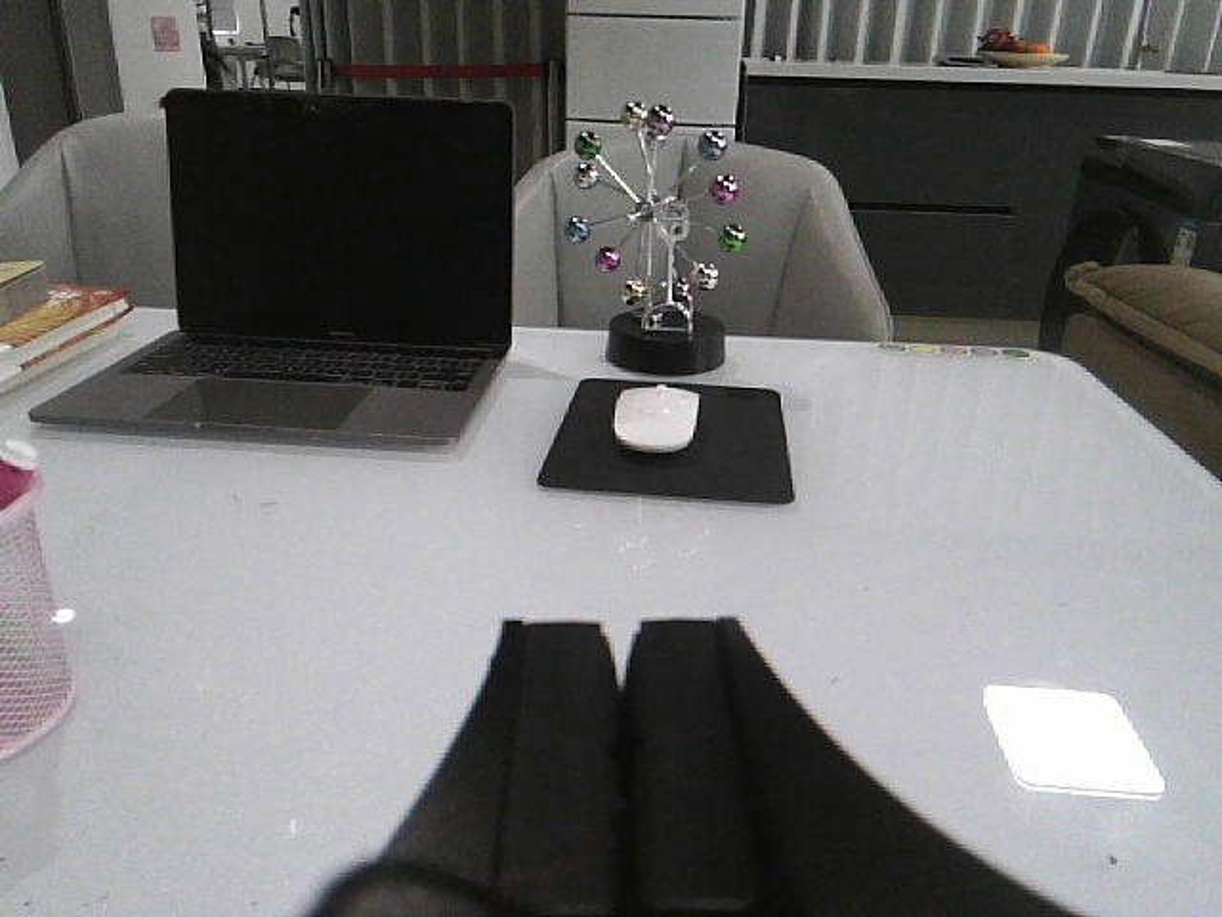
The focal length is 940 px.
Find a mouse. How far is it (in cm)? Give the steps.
Position in the image: (655, 415)
Edge pixels: (616, 414), (696, 423)
Size in the image = sqrt((696 - 616)**2 + (423 - 414)**2) = 81 px
Physical size ~ 5.6 cm
Depth = focal length * physical size / size in the image = 940 * 5.6 / 81 = 65.0 cm
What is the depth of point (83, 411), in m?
0.681
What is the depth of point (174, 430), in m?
0.667
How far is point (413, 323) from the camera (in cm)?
84.7
